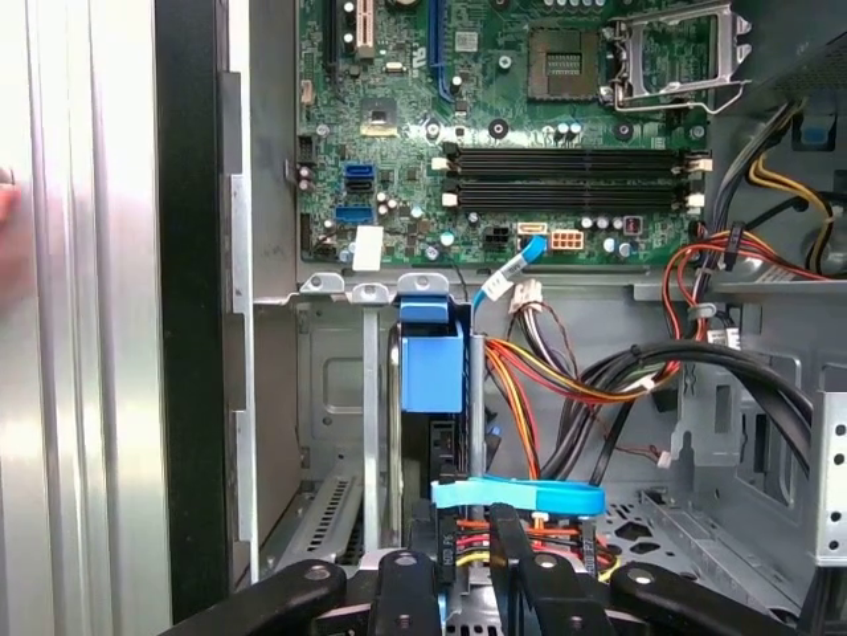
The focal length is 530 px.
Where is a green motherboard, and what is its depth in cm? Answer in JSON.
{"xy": [512, 78], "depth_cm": 31.1}
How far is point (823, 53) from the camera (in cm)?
23.8
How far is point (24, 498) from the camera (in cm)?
34.5
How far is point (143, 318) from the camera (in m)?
0.339
